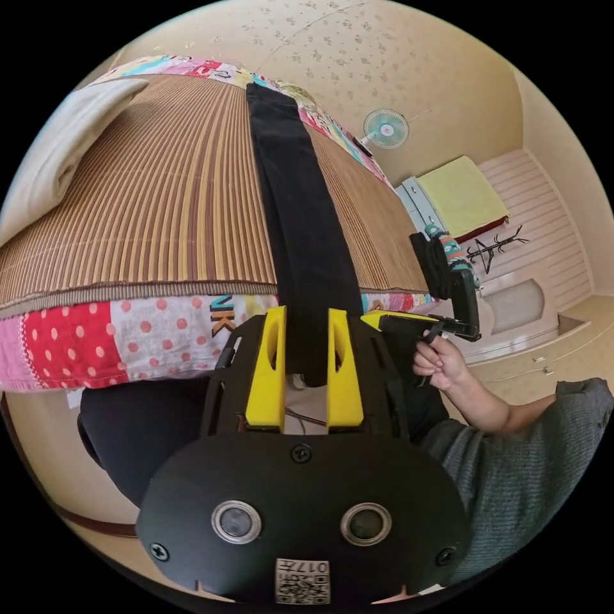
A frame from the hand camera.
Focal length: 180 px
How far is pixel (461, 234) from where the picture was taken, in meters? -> 1.607 meters
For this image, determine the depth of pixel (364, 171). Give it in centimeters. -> 81.1 centimeters
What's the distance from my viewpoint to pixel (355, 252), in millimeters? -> 385 millimeters
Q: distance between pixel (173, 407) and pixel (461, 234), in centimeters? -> 271.1 centimeters
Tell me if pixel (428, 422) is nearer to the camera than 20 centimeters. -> no
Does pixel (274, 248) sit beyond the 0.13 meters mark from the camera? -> yes
